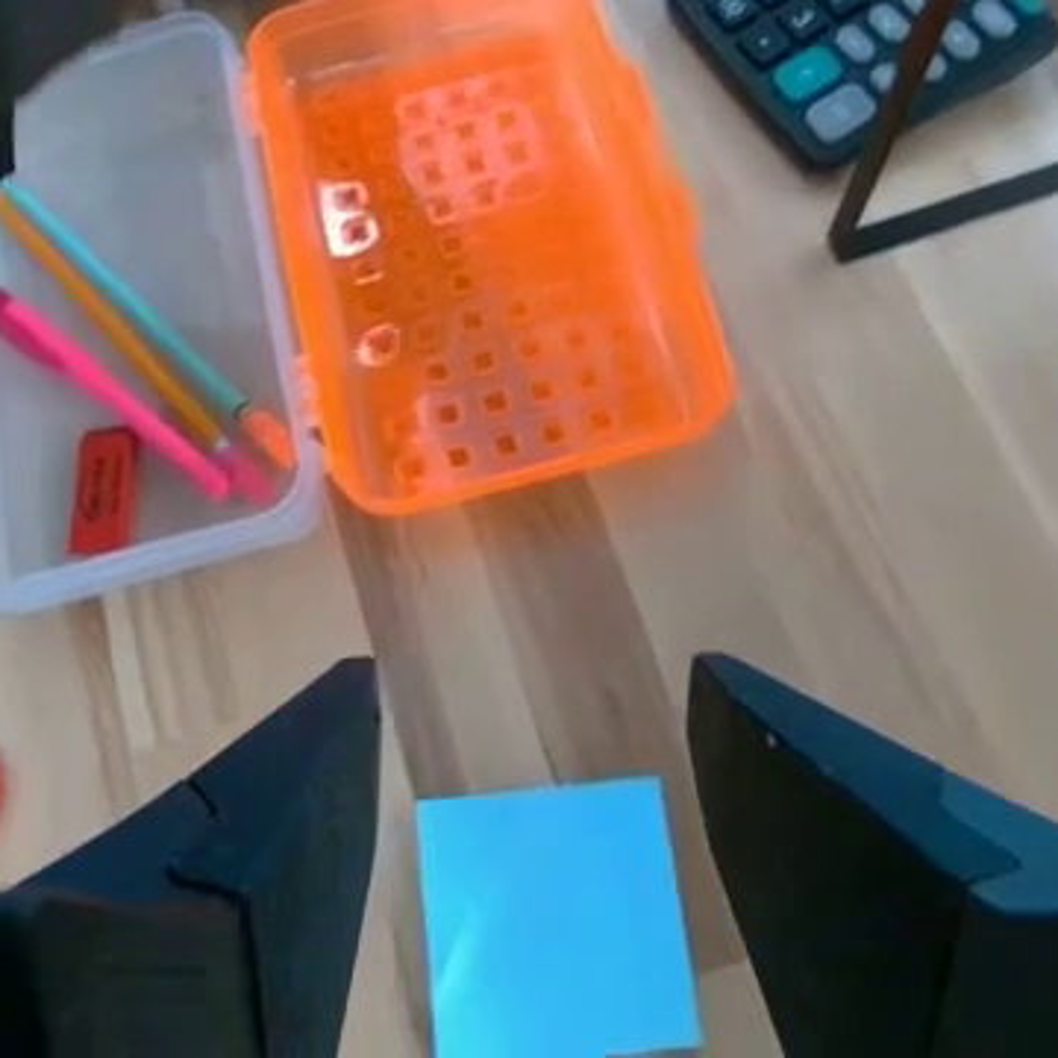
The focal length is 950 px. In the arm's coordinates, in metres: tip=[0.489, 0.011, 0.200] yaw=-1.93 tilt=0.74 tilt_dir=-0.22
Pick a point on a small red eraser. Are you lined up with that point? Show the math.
Small red eraser: at (104, 489)
Going straight down, the gripper lands at: (575, 823)
Offset right in the image: about -0.162 m
Offset up in the image: about 0.115 m
Image right, in the arm's axes = (cos(yaw), sin(yaw)) = (cos(-1.93), sin(-1.93)) = (-0.352, -0.936)
Image up, in the arm's axes = (-sin(yaw), cos(yaw)) = (0.936, -0.352)
Move = offset right * image right + offset up * image up = -0.162 * (-0.352, -0.936) + 0.115 * (0.936, -0.352) = (0.165, 0.111) m
New position = tip + move = (0.489, 0.011) + (0.165, 0.111) = (0.654, 0.122) m
Distance to move = sqrt(0.165^2 + 0.111^2) = 0.199 m
Lined up (within 0.02 m)? 0.199 >= 0.02, so no
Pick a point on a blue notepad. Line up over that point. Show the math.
Blue notepad: at (556, 894)
Going straight down, the gripper lands at: (575, 823)
Offset right in the image: about -0.006 m
Offset up in the image: about -0.020 m
Image right, in the arm's axes = (cos(yaw), sin(yaw)) = (cos(-1.93), sin(-1.93)) = (-0.352, -0.936)
Image up, in the arm's axes = (-sin(yaw), cos(yaw)) = (0.936, -0.352)
Move = offset right * image right + offset up * image up = -0.006 * (-0.352, -0.936) + (-0.020) * (0.936, -0.352) = (-0.017, 0.013) m
New position = tip + move = (0.489, 0.011) + (-0.017, 0.013) = (0.472, 0.024) m
Distance to move = sqrt((-0.017)^2 + 0.013^2) = 0.021 m
Lined up before the move (within 0.02 m)? 0.021 >= 0.02, so no
